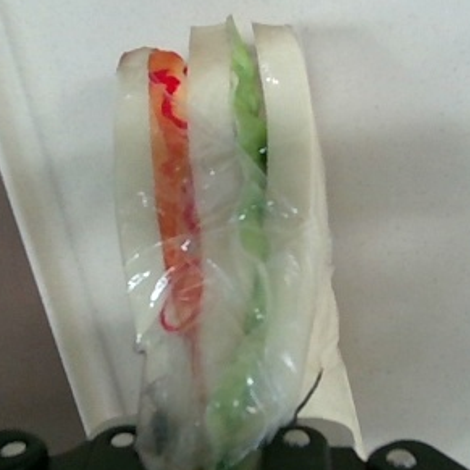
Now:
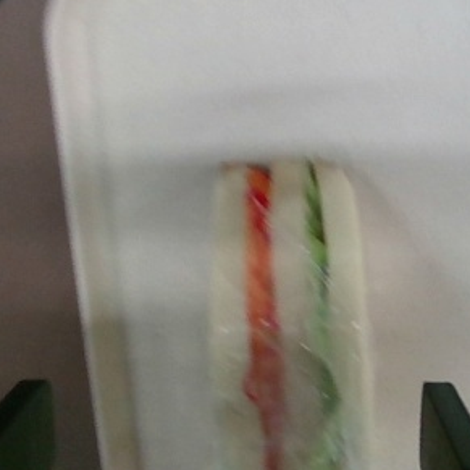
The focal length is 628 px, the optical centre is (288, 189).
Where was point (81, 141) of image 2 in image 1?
[9, 93]
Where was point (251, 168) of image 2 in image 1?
moved
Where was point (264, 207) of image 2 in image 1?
moved
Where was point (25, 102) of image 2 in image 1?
out of view
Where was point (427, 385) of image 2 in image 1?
on the gripper
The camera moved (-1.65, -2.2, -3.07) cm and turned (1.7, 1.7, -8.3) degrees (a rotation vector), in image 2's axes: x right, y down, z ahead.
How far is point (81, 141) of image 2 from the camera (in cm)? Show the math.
Match in image 1: (9, 93)
Lens distortion: small
Without the rotation = (9, 93) rotated by (-1.7, -1.7, 8.3) degrees = (4, 70)
Shift in x = 4 - 81 = -77 px
Pixels from centre = 4 - 288 = -284 px
Depth = (focal length · move right - pixels from centre · move ahead) / shift = (628 · (-1.65) - (-284) · (-3.07)) / (-77) = (-1036.2 - 871.88) / (-77) = -1908.08 / (-77) = 24.8 cm
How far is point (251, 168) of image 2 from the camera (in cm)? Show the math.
Match in image 1: it moved, so can't triangulate
Estimated depth ≈ 22.3 cm
